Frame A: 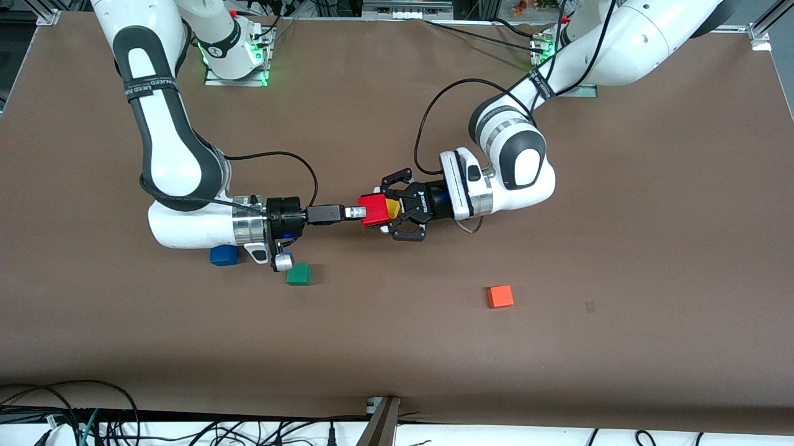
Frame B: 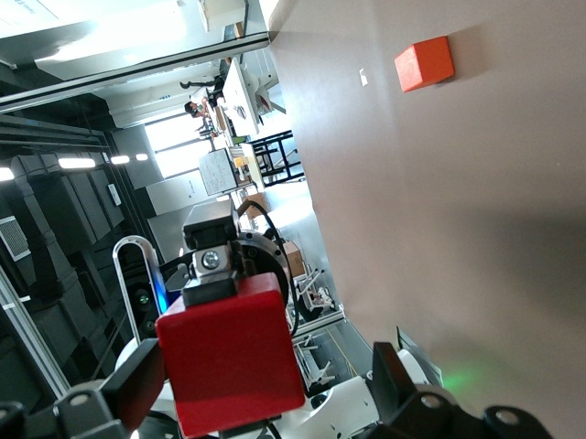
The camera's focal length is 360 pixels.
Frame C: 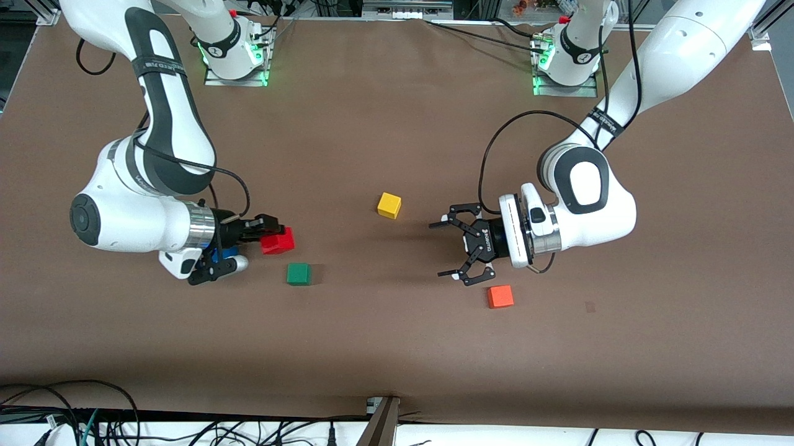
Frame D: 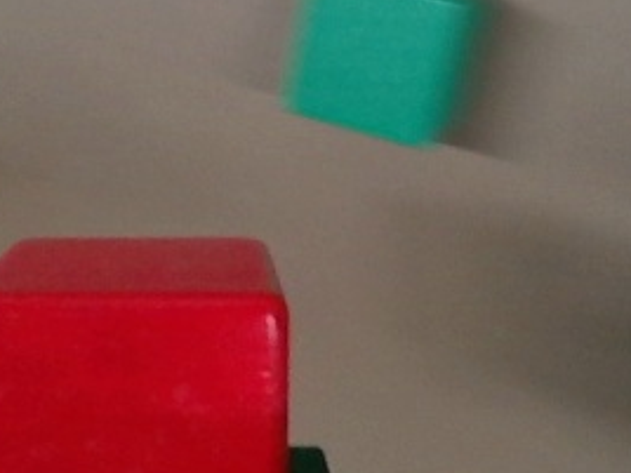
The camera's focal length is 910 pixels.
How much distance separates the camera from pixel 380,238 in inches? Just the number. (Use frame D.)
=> 14.0
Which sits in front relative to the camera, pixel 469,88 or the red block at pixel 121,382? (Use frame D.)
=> red block at pixel 121,382
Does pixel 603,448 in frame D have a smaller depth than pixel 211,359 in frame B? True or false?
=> false
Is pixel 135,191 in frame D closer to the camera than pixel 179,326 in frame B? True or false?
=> false
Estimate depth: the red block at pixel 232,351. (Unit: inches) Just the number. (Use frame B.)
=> 5.8
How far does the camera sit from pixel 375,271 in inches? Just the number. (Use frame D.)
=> 14.2
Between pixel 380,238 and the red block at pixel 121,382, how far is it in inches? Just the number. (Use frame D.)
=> 9.1
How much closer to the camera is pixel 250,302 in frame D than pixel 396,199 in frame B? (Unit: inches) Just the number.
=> 23.1
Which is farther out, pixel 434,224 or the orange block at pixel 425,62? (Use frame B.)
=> pixel 434,224
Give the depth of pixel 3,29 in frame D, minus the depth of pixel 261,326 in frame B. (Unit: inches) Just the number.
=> 9.2
